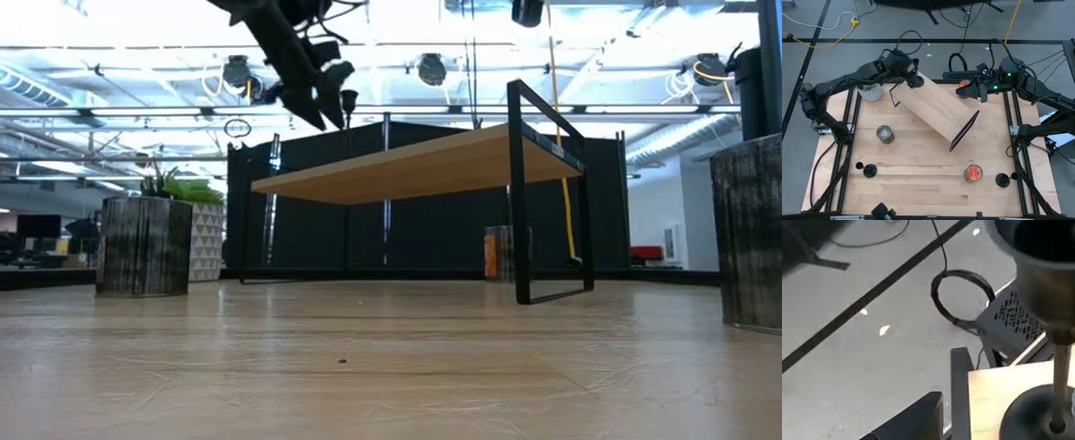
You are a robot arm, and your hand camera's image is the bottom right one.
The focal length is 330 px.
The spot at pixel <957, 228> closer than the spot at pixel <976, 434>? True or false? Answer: false
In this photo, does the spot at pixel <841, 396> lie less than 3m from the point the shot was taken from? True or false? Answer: true
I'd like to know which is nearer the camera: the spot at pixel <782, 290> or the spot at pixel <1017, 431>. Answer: spot at pixel <1017, 431>
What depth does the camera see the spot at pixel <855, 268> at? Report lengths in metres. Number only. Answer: 1.91
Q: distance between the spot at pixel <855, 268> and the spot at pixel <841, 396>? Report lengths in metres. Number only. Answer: 0.78
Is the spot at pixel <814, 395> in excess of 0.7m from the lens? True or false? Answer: true
